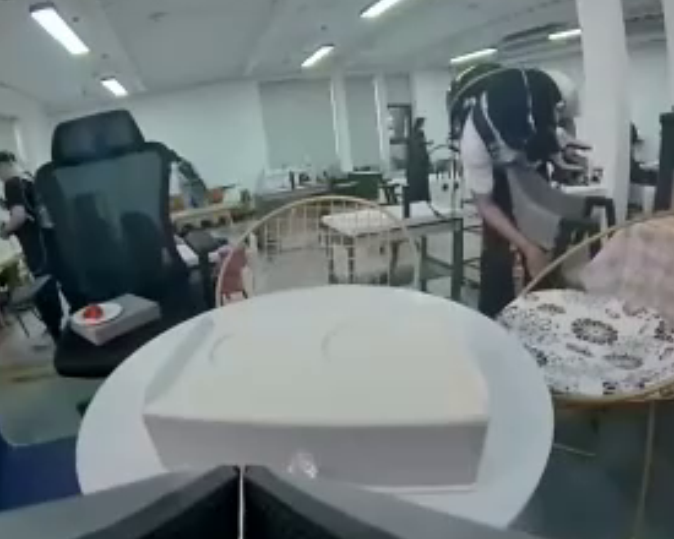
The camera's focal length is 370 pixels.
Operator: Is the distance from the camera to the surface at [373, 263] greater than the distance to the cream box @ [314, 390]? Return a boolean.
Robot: True
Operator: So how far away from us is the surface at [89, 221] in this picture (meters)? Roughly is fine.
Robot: 1.16
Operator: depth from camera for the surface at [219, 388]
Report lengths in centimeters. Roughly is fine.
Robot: 26
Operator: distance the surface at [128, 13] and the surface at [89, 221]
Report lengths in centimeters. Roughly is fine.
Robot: 317
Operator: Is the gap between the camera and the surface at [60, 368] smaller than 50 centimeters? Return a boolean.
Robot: False
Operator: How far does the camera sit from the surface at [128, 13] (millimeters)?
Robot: 2902
